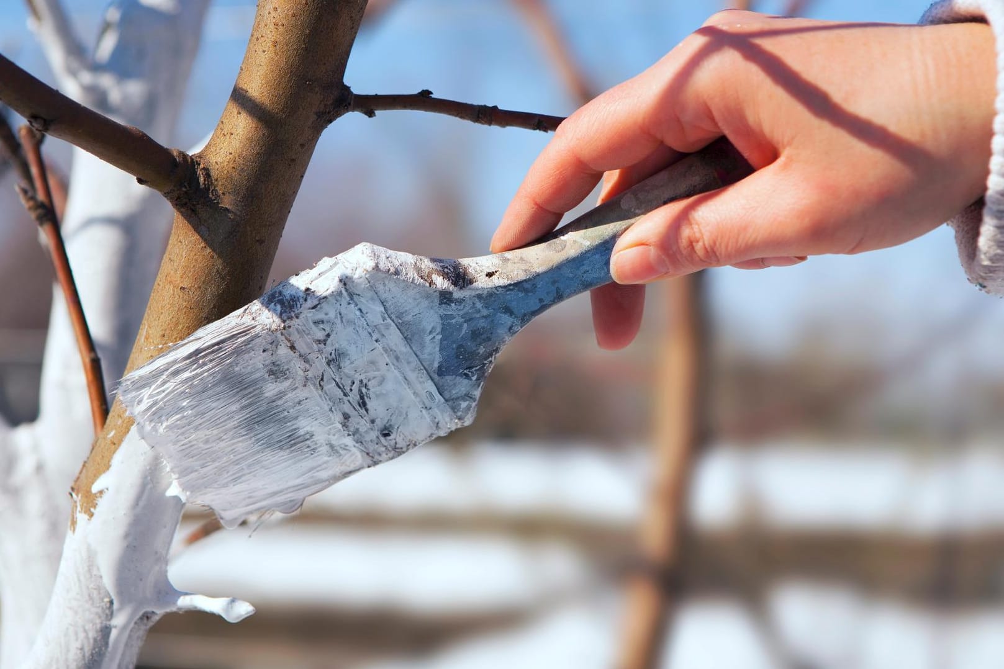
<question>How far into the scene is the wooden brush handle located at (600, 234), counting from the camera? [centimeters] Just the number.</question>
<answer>31.4</answer>
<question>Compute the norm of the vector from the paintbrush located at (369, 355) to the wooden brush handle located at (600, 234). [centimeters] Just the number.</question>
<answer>8.0</answer>
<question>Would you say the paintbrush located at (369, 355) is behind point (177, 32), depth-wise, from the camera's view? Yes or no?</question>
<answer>No</answer>
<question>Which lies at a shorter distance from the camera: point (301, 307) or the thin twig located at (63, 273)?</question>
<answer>point (301, 307)</answer>
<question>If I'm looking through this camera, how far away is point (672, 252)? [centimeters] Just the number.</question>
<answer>30.8</answer>
